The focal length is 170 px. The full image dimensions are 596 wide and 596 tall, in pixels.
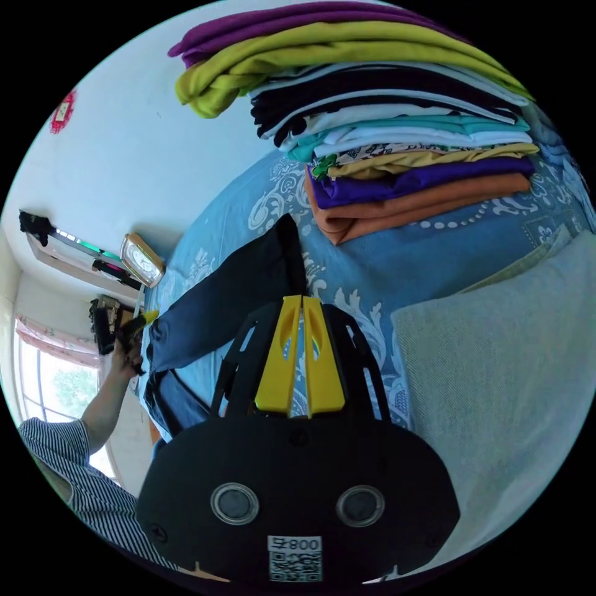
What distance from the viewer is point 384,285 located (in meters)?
0.156

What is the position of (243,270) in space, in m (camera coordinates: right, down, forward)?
(-0.100, -0.059, 0.290)

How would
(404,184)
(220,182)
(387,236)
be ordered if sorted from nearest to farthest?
(404,184), (387,236), (220,182)

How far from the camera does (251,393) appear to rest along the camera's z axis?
0.062m

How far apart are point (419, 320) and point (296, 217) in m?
0.233

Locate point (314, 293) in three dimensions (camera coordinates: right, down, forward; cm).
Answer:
(1.5, -1.3, 19.9)

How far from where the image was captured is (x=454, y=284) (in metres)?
0.118

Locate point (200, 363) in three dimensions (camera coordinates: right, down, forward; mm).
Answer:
(-209, 122, 316)

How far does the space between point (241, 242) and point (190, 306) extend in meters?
0.210

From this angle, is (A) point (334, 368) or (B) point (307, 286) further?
(B) point (307, 286)

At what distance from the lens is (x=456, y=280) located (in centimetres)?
11.8

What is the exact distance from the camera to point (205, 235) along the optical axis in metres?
0.487

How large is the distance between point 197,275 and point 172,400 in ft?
1.200

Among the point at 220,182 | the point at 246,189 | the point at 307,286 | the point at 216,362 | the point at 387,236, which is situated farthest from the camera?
the point at 220,182

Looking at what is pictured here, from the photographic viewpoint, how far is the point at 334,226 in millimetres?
168

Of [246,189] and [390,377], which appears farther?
[246,189]

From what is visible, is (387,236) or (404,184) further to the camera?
(387,236)

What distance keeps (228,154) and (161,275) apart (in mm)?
725

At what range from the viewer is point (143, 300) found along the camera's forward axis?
0.912 m

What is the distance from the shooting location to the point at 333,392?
0.064 m

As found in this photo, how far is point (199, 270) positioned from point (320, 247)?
383mm

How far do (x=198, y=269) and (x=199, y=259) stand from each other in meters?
0.039

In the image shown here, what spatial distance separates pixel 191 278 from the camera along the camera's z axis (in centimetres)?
46.1
